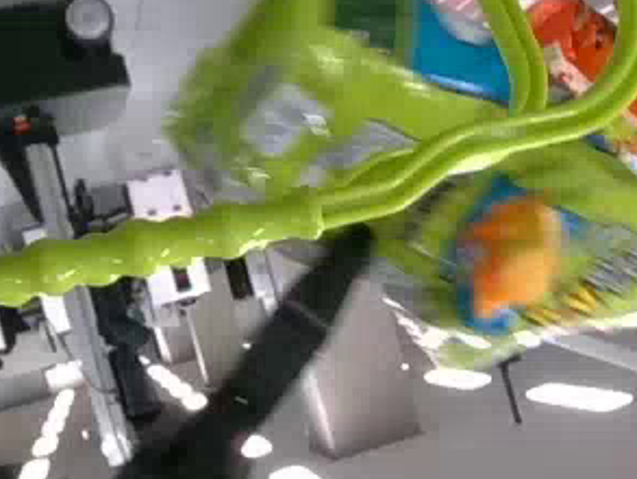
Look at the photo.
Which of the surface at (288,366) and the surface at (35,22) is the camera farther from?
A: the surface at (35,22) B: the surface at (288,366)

A

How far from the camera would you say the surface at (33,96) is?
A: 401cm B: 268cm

B

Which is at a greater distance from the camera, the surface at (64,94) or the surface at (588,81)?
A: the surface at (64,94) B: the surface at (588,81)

A

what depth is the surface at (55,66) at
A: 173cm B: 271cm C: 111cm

B

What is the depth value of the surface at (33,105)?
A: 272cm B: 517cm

A

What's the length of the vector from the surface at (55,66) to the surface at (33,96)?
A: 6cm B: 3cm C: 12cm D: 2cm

C

